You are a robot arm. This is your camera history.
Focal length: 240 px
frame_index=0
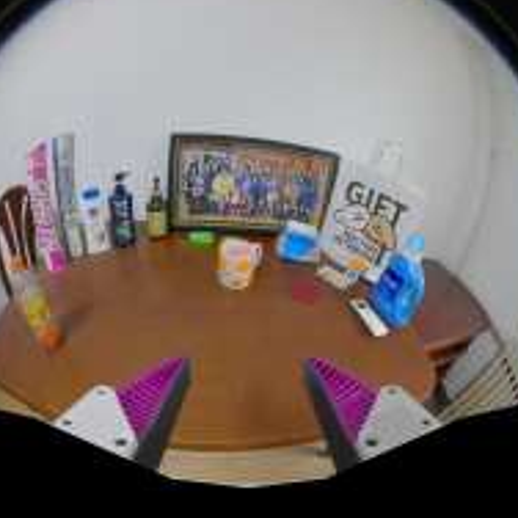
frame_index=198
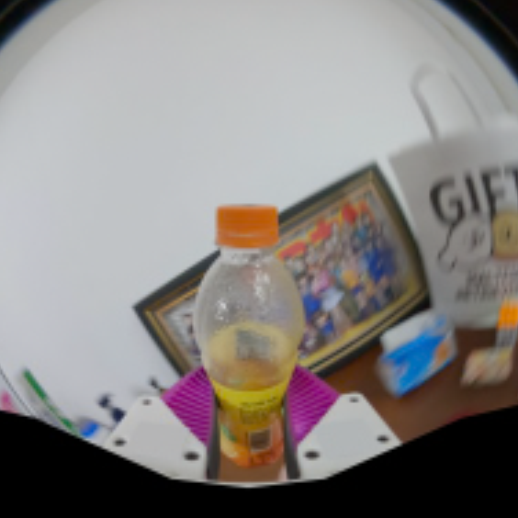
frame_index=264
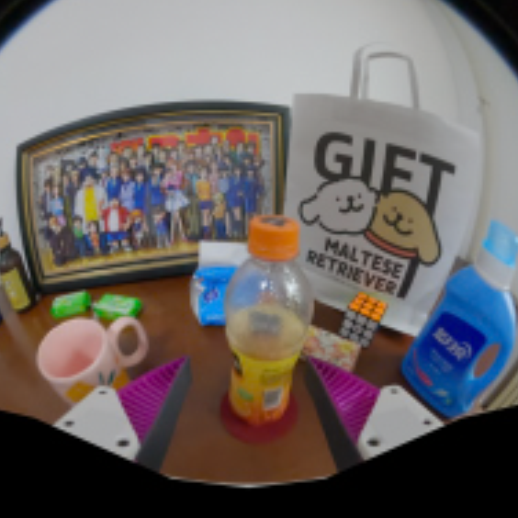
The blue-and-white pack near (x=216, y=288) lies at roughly 35 centimeters from the camera.
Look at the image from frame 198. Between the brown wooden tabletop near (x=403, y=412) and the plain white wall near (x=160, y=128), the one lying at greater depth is the plain white wall.
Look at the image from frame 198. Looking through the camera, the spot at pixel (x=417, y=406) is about 27 centimeters away.
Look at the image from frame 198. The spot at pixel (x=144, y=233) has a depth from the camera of 50 centimeters.
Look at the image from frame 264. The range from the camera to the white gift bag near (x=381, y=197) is 31 centimeters.
